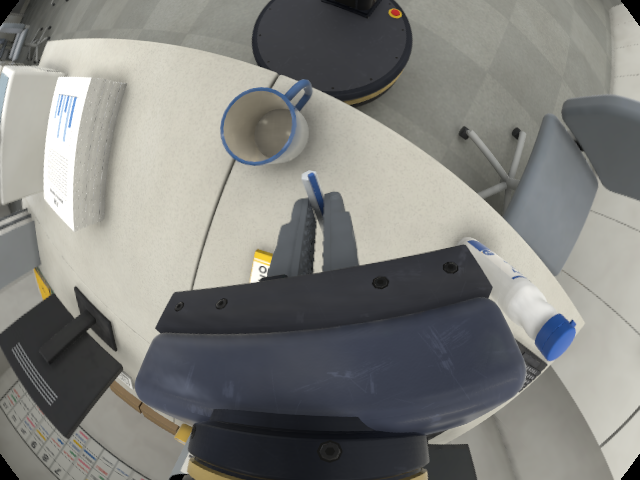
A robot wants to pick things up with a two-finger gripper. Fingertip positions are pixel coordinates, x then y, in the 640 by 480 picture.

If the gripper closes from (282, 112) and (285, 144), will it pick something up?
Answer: No

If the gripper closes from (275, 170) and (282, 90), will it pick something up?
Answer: Yes

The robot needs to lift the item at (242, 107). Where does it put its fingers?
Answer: [[282, 101], [285, 166]]

